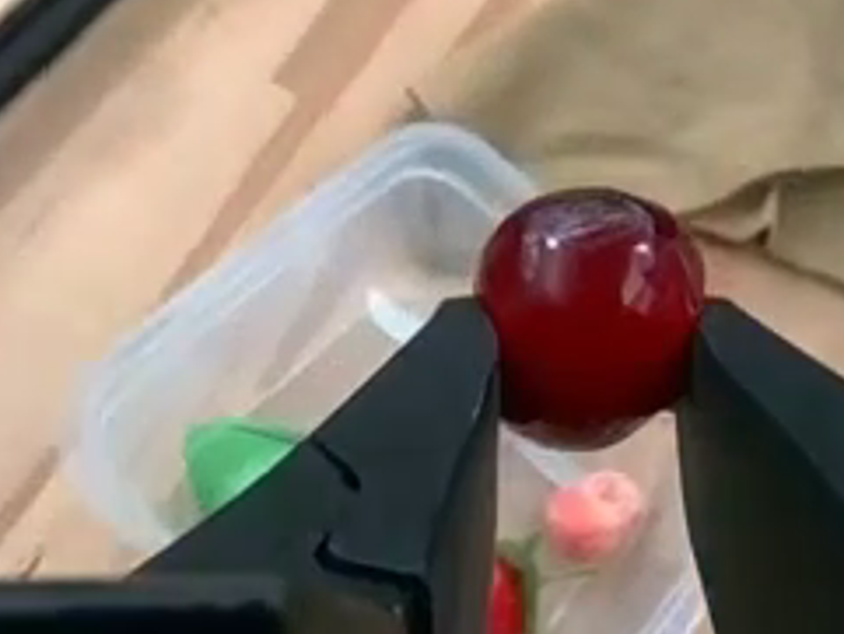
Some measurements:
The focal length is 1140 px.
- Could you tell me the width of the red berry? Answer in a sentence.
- A gripper closing on the red berry needs an opening of about 18 mm.
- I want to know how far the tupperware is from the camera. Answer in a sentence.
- Looking through the camera, the tupperware is about 388 mm away.
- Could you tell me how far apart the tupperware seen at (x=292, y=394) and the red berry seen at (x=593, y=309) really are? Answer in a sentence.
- As the crow flies, the tupperware to the red berry is 310 mm.
